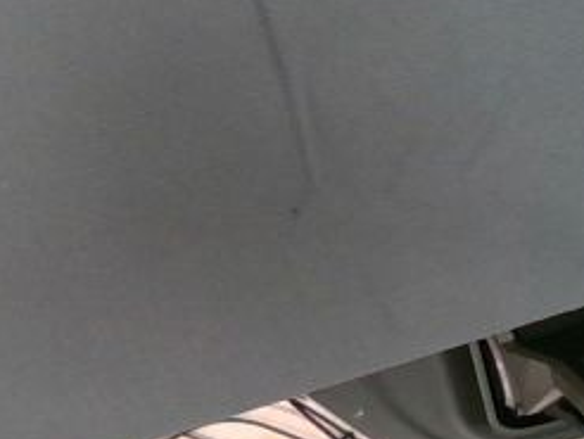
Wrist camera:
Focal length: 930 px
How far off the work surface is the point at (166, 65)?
~0.0 cm.
